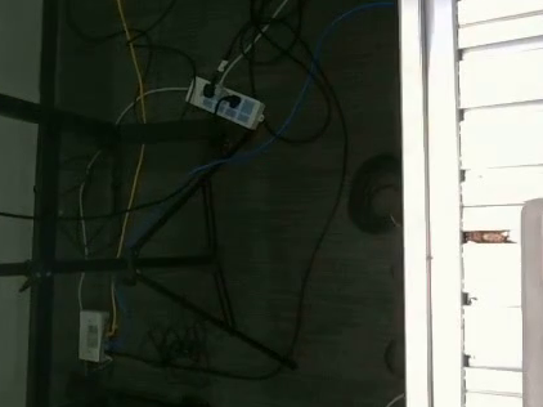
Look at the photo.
[request] Distance from the spot at (x=512, y=348) to the spot at (x=530, y=134) in centimetres? Roughly is fine.
[reply] 11
[request] The spot at (x=310, y=110) or the spot at (x=512, y=348): which one is nearer the camera?
[reply] spot at (x=512, y=348)
[request] Is the gap between the camera and the spot at (x=460, y=178) smaller than 16 centimeters? Return a boolean.
[reply] False
[request] Measure the spot at (x=480, y=381) to the spot at (x=490, y=135), straight line. Use centimetres. Roughly is fine.
[reply] 13
[request] I need the actual distance from the spot at (x=310, y=110) to the spot at (x=460, y=178), not the on-screen one. Use centimetres. Roughly is fine.
[reply] 81
[request] Let me know the depth of the spot at (x=460, y=341). Use centimetres. Roughly is fine.
[reply] 27
[request] How far back from the lens is the spot at (x=490, y=135) in centimetres? Roughly is fine.
[reply] 28
[request] How far away does the spot at (x=530, y=134) sit from the point where this was shot in centimetres? Roughly is fine.
[reply] 27
